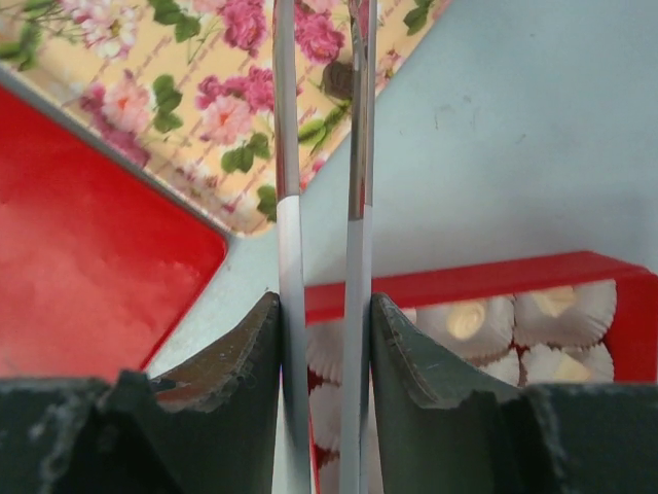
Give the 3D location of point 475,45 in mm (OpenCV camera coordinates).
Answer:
(103, -141, 309)

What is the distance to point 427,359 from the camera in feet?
0.290

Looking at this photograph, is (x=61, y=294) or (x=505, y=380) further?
(x=505, y=380)

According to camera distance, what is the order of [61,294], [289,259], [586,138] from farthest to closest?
1. [586,138]
2. [61,294]
3. [289,259]

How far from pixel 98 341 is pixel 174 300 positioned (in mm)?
64

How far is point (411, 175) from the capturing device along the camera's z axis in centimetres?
32.3

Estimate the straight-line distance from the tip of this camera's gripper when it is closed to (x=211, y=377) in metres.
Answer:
0.072

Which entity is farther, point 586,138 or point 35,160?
point 586,138

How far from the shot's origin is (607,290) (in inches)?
13.27

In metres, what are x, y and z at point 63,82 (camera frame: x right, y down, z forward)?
(-0.172, -0.106, 0.283)

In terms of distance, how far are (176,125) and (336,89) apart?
11.0 cm

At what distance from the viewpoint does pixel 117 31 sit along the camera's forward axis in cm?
28.0

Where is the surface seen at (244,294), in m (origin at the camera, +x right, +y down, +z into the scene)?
(-0.063, 0.035, 0.328)

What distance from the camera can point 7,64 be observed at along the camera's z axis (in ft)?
0.870

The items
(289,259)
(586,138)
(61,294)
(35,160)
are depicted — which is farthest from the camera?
(586,138)

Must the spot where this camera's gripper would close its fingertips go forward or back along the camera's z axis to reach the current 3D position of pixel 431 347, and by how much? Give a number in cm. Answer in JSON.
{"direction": "back", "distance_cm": 5.3}

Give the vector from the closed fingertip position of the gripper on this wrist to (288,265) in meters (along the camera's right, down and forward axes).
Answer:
(-0.011, -0.013, -0.015)

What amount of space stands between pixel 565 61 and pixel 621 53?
0.043m

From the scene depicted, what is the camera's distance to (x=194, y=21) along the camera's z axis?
28.3cm

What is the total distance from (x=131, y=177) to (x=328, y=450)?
0.251 metres

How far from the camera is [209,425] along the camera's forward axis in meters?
0.050

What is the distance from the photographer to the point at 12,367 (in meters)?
0.319

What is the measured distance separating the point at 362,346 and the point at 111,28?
0.885 feet

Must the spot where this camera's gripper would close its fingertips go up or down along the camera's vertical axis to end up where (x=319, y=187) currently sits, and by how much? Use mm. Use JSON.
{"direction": "up", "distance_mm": 60}

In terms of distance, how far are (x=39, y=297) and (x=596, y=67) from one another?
0.435m

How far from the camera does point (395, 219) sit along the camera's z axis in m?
0.329

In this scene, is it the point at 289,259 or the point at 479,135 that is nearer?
the point at 289,259
